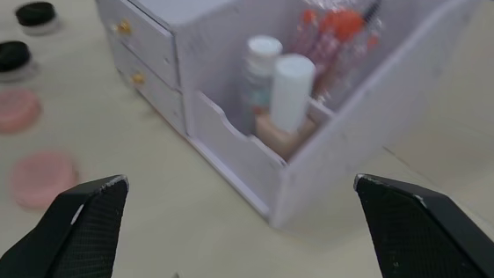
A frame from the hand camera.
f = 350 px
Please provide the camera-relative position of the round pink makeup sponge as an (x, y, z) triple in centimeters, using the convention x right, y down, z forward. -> (-14.6, 1.9, 29.9)
